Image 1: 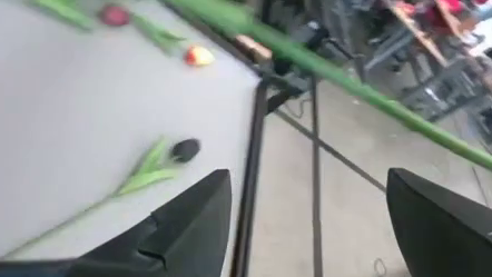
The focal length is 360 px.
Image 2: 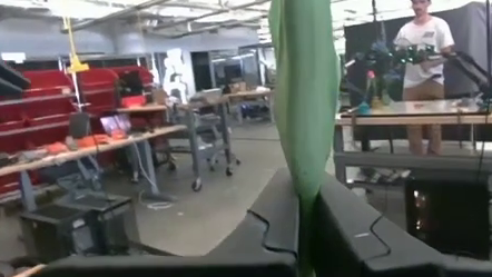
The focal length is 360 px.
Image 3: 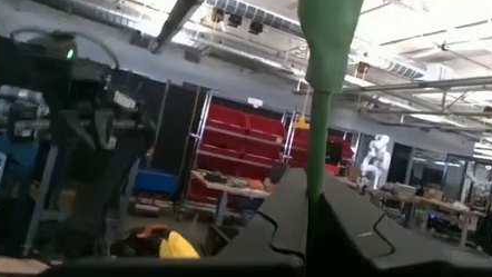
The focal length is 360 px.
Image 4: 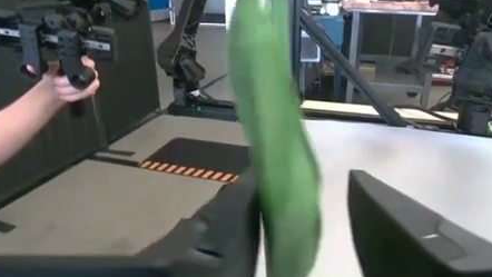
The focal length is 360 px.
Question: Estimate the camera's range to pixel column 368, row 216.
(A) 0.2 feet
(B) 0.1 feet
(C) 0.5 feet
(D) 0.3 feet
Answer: (D)

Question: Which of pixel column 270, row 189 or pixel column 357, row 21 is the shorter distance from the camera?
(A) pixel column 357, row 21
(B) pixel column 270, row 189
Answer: (B)

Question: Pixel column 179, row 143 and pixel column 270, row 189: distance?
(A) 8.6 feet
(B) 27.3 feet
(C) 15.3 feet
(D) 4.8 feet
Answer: (A)

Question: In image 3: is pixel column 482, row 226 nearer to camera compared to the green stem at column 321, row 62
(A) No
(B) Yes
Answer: (A)

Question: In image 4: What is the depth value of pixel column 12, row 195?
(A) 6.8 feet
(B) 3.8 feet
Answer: (A)

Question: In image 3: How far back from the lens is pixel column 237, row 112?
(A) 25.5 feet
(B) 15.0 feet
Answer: (B)

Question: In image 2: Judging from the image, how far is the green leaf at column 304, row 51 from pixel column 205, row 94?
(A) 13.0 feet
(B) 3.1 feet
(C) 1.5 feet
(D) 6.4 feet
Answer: (A)

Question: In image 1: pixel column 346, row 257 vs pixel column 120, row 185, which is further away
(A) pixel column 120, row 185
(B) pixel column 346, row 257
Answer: (B)

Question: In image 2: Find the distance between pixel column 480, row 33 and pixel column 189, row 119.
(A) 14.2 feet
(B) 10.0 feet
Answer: (B)

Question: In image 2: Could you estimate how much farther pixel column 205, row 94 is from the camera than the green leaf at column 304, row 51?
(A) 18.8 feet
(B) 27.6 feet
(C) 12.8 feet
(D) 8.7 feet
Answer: (C)

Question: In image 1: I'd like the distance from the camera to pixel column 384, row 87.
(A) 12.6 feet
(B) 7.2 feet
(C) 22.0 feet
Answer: (A)

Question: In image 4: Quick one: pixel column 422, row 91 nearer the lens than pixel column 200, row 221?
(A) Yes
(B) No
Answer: (B)

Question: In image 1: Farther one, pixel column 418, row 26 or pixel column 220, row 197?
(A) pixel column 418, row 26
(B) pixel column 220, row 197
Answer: (A)

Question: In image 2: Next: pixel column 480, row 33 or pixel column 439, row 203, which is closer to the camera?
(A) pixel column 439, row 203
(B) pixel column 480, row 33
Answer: (A)

